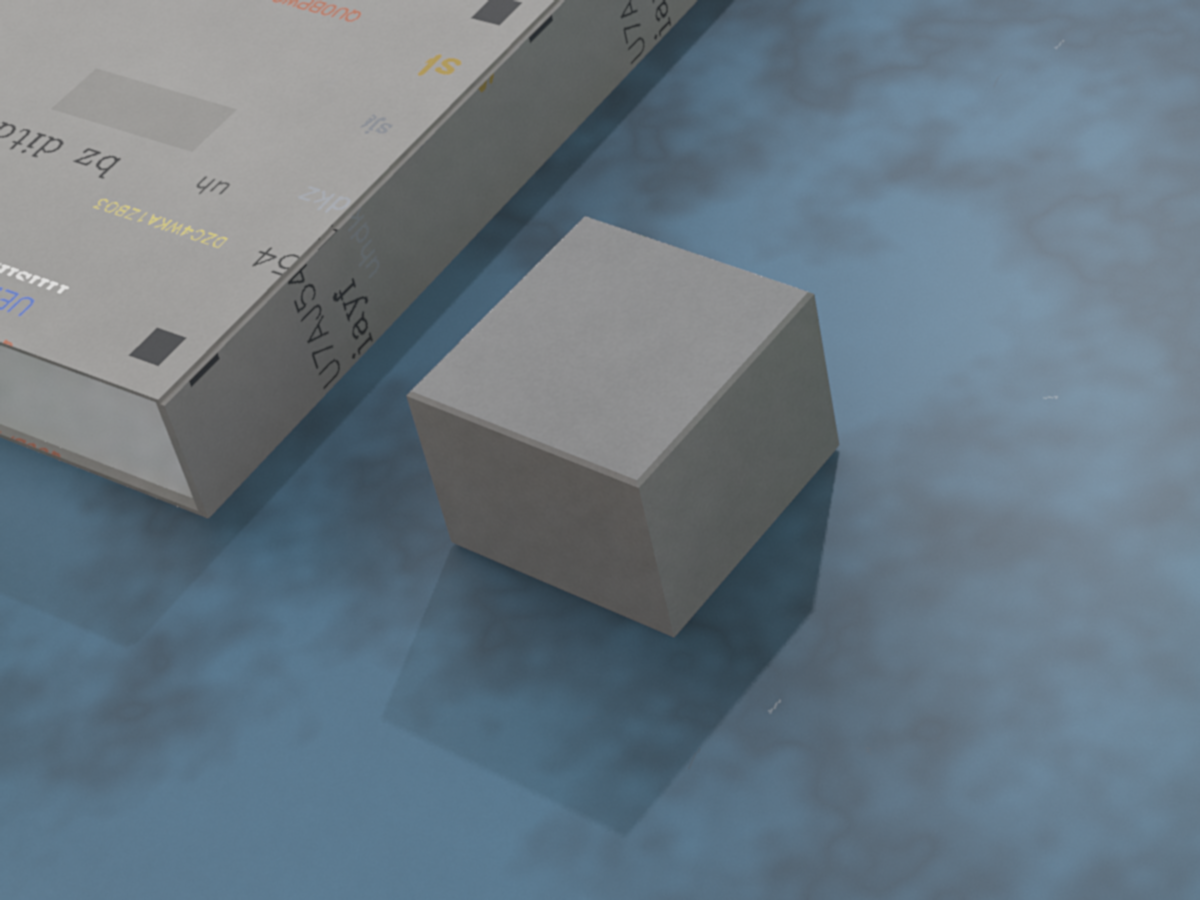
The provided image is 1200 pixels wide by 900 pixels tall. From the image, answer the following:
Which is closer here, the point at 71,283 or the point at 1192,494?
the point at 1192,494

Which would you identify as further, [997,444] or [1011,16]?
[1011,16]

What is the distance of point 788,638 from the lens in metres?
0.437

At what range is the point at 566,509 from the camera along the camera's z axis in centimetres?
43.4

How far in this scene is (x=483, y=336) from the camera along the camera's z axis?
447 mm

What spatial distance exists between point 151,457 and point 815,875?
0.145 m

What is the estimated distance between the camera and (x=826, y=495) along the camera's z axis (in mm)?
457

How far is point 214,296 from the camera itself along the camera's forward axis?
0.478 metres

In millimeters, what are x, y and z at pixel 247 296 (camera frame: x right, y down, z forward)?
(-59, -26, 476)

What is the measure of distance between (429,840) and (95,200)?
0.147 metres

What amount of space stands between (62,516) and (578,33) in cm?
13.4

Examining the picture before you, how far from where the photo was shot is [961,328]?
480mm

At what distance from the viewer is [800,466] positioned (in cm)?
45.6

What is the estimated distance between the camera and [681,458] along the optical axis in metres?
0.425

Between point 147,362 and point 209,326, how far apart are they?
1.2 cm

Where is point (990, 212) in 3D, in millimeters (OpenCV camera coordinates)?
(69, -42, 501)

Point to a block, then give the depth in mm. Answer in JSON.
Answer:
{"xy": [628, 421], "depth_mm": 427}
